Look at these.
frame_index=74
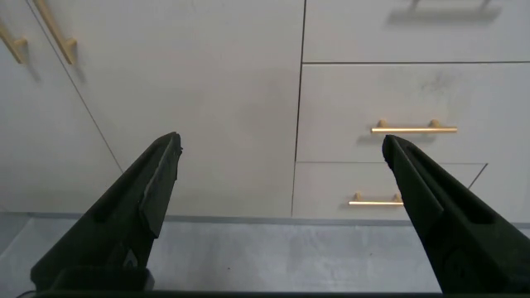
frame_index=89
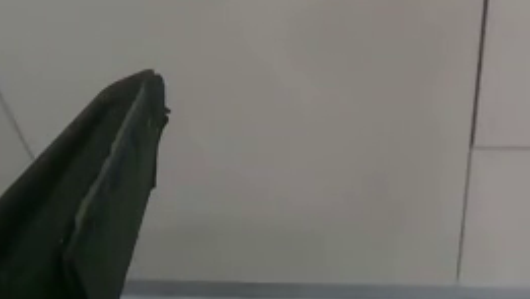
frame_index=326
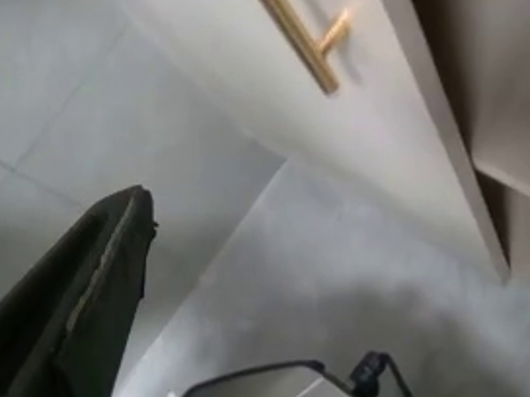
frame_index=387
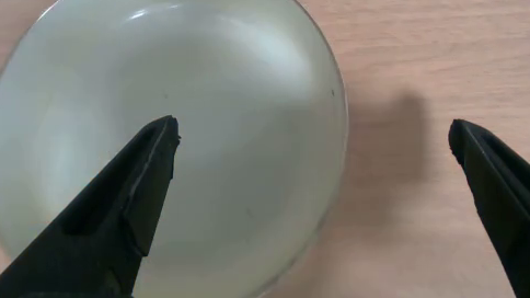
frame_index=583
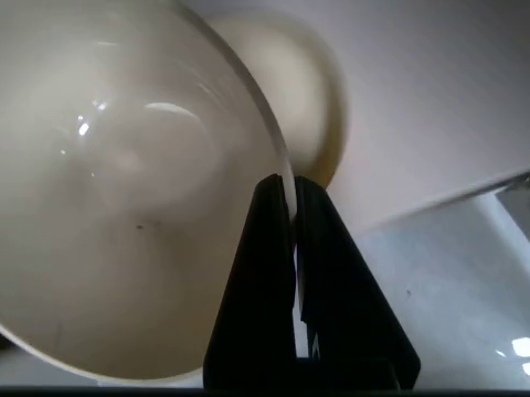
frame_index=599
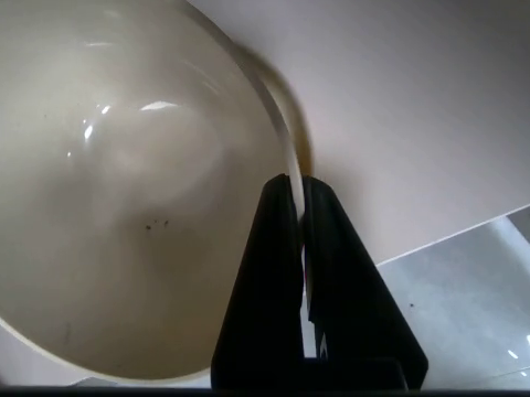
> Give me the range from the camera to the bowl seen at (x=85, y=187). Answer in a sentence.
That's 193 millimetres.
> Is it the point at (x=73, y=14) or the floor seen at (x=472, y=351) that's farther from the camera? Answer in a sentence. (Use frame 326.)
The floor seen at (x=472, y=351), it's more distant.
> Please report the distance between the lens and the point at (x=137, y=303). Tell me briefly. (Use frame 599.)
178 millimetres, roughly.
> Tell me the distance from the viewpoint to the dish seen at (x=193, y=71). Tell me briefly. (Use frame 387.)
Looks like 179 millimetres.
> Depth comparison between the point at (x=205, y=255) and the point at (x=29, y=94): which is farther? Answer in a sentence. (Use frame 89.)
It would be the point at (x=205, y=255).
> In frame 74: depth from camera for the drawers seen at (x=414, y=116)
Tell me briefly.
Depth: 470 millimetres.
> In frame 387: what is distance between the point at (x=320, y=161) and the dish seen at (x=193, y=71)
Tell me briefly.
Best guess: 78 millimetres.
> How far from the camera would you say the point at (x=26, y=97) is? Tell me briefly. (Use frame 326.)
676 millimetres or so.
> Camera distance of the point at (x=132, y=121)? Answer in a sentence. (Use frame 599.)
It's roughly 186 millimetres from the lens.
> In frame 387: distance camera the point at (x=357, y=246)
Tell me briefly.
About 147 millimetres.
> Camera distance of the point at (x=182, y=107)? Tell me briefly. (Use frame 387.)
About 176 millimetres.
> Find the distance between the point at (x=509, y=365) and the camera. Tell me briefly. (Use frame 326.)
Close to 779 millimetres.
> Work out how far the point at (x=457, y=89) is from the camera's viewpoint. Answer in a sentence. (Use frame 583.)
I'd estimate 210 millimetres.
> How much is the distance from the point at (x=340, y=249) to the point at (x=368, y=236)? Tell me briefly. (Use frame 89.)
Roughly 37 millimetres in a straight line.
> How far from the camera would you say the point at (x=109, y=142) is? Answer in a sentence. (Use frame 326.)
The point at (x=109, y=142) sits about 768 millimetres away.
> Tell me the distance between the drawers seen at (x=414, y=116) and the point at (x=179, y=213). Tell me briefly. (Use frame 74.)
Around 604 millimetres.
